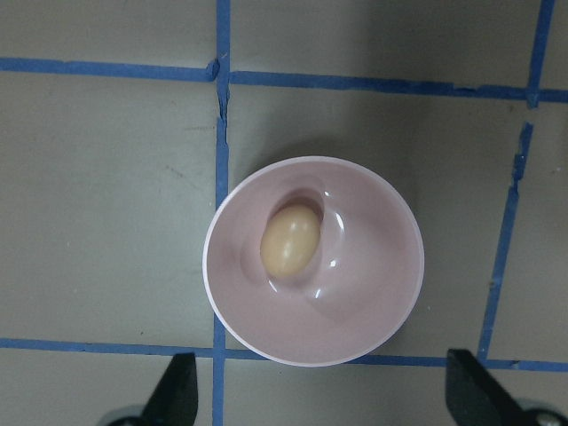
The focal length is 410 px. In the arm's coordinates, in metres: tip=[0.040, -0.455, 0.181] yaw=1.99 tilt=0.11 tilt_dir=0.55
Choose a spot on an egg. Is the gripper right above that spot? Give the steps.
Egg: pixel (290, 237)
Spot straight below the gripper: (301, 245)
Gap right in the image ≈ -0.007 m
Gap up in the image ≈ 0.006 m
Image right, in the arm's axes = (cos(yaw), sin(yaw)) = (cos(1.99), sin(1.99)) = (-0.407, 0.913)
Image up, in the arm's axes = (-sin(yaw), cos(yaw)) = (-0.913, -0.407)
Move = gap right × image right + gap up × image up = -0.007 × (-0.407, 0.913) + 0.006 × (-0.913, -0.407) = (-0.003, -0.009) m
Goal = tip + move = (0.040, -0.455) + (-0.003, -0.009) = (0.037, -0.464) m
Distance to move = √((-0.003)² + (-0.009)²) = 0.009 m
Lined up (within 0.02 m)? 0.009 < 0.02, so yes
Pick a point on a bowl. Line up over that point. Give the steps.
Bowl: pixel (324, 315)
Spot straight below the gripper: (301, 245)
Gap right in the image ≈ 0.018 m
Gap up in the image ≈ -0.060 m
Image right, in the arm's axes = (cos(yaw), sin(yaw)) = (cos(1.99), sin(1.99)) = (-0.407, 0.913)
Image up, in the arm's axes = (-sin(yaw), cos(yaw)) = (-0.913, -0.407)
Move = gap right × image right + gap up × image up = 0.018 × (-0.407, 0.913) + (-0.060) × (-0.913, -0.407) = (0.047, 0.041) m
Goal = tip + move = (0.040, -0.455) + (0.047, 0.041) = (0.087, -0.414) m
Distance to move = √(0.047² + 0.041²) = 0.062 m
Lined up already (within 0.02 m)? 0.062 ≥ 0.02, so no
